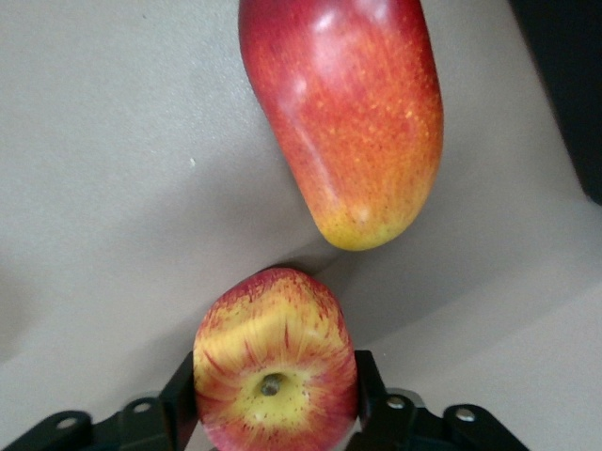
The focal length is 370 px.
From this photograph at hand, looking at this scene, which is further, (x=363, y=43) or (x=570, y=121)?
(x=570, y=121)

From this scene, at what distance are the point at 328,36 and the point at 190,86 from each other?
2.99 inches

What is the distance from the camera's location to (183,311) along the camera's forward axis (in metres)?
0.184

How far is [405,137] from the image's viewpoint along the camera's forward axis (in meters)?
0.120

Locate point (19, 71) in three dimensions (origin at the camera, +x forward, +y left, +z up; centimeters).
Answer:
(15.0, 11.8, 6.5)

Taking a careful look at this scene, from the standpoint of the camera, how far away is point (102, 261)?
0.173 m

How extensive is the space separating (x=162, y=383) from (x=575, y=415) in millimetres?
243

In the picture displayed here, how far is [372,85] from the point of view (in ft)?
0.369

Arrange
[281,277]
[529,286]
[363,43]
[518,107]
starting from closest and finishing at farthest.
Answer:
[363,43]
[281,277]
[518,107]
[529,286]

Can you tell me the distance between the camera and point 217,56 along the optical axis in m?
0.156

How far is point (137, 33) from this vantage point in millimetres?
151

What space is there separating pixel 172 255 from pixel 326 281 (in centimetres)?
7.7

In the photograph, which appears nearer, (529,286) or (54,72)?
(54,72)

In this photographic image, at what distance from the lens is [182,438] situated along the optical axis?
128 millimetres

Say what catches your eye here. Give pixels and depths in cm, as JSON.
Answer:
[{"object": "red apple", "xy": [274, 338], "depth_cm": 12.6}]

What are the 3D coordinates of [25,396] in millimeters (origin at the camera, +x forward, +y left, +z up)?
(188, 145, -87)

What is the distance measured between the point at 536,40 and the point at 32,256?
0.815 feet

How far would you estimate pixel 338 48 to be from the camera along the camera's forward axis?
0.357 feet
